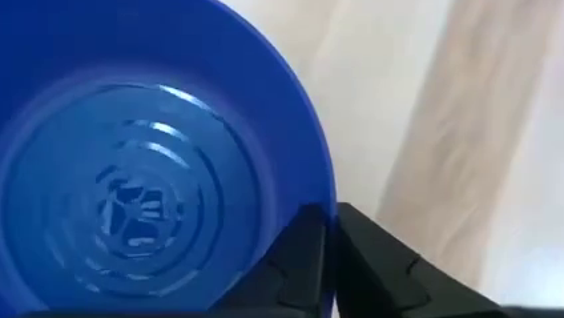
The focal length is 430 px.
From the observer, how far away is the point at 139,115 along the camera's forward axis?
0.435 ft

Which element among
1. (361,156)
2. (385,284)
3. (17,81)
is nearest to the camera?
(385,284)

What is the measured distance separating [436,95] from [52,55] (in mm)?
134

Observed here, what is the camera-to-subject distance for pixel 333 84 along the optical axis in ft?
0.525

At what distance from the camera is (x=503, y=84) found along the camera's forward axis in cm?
17.3

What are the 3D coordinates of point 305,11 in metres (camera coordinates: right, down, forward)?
(0.009, -0.055, 0.159)

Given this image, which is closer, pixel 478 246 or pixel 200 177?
pixel 200 177

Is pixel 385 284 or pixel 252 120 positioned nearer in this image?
pixel 385 284

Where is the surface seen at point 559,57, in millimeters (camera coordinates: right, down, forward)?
(117, -43, 178)

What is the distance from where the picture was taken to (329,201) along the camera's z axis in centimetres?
9.9

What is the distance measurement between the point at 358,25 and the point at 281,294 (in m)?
0.125

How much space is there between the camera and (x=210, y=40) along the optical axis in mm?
119

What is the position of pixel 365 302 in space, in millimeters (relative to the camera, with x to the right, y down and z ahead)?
(14, 25, 75)

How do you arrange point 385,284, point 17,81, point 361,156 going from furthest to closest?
point 361,156, point 17,81, point 385,284

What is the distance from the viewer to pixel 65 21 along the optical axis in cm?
11.6

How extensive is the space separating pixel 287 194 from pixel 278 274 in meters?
0.052

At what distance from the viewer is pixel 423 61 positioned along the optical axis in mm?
167

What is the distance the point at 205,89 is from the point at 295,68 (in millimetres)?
41

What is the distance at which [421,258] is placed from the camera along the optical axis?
75mm

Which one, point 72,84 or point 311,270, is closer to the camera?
point 311,270

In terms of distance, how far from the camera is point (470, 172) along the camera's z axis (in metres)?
0.169

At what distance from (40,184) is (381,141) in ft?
0.379
